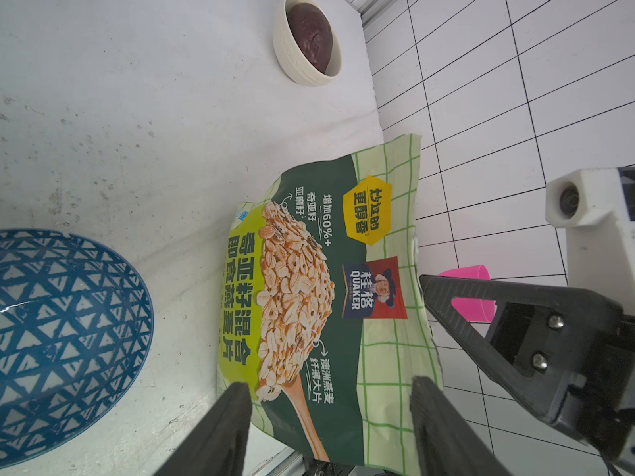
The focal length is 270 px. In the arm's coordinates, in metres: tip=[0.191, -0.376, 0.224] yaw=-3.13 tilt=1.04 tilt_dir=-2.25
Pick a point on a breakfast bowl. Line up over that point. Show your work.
Breakfast bowl: at (30, 350)
Where the gripper would land: (147, 346)
Gap right in the image: about -0.070 m
Gap up in the image: about 0.005 m
Image right, in the arm's axes = (cos(yaw), sin(yaw)) = (cos(-3.13), sin(-3.13)) = (-1.000, -0.012)
Image up, in the arm's axes = (-sin(yaw), cos(yaw)) = (0.012, -1.000)
Move = gap right * image right + gap up * image up = -0.070 * (-1.000, -0.012) + 0.005 * (0.012, -1.000) = (0.070, -0.004) m
Goal = tip + move = (0.191, -0.376) + (0.070, -0.004) = (0.261, -0.380) m
Length of the move = sqrt(0.070^2 + (-0.004)^2) = 0.070 m
Already lined up (within 0.02 m)? 0.070 >= 0.02, so no
